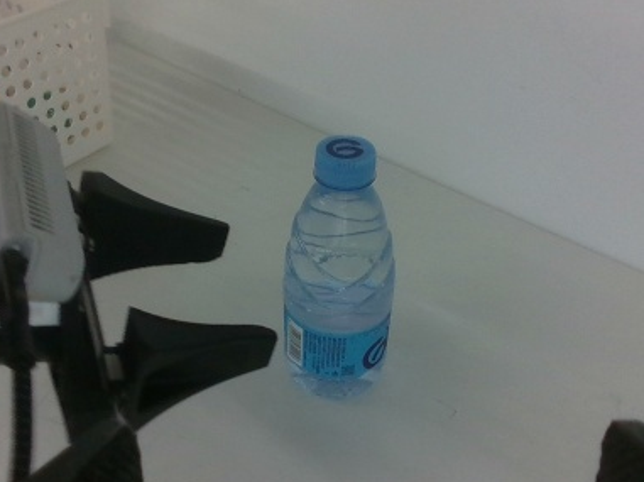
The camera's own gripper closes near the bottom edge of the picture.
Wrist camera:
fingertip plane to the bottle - 28.4 centimeters
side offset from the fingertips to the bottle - Left by 0.5 centimeters
